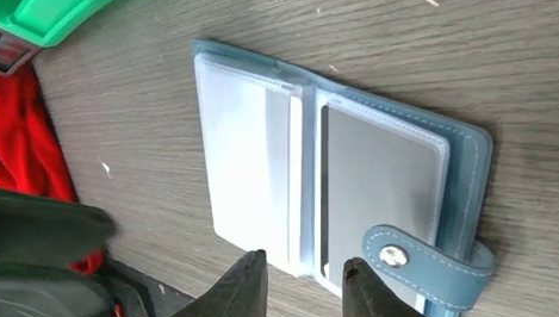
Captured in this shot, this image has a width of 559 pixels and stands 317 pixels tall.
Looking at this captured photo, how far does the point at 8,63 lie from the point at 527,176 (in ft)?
1.293

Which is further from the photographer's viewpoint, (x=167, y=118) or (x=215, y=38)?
(x=167, y=118)

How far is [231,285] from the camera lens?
0.374 feet

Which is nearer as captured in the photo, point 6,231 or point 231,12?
point 6,231

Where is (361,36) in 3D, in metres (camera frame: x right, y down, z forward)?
(0.029, -0.043, 0.184)

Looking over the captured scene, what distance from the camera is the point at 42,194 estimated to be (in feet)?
1.738

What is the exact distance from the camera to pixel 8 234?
0.633 feet

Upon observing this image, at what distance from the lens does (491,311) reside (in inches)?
6.97

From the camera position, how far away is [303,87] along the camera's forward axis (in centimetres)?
19.9

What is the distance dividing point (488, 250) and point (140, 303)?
37.7 cm

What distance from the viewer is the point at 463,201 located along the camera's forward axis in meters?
0.164

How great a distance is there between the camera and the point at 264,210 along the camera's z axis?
0.782 ft

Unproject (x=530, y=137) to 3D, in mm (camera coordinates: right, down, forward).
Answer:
(74, -6, 147)

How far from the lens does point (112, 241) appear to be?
500 millimetres

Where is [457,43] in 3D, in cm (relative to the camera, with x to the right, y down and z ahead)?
(5.4, -3.5, 15.6)

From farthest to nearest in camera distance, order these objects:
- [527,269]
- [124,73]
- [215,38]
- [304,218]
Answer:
[124,73] > [215,38] > [304,218] > [527,269]

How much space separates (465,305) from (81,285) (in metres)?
0.126

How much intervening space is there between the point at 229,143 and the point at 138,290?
28.0cm

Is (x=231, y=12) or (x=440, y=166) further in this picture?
(x=231, y=12)

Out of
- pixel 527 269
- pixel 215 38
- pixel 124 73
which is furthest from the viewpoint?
pixel 124 73

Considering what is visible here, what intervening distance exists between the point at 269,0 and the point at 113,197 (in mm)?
287

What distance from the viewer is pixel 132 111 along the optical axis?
13.97 inches

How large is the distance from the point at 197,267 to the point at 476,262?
0.236 m
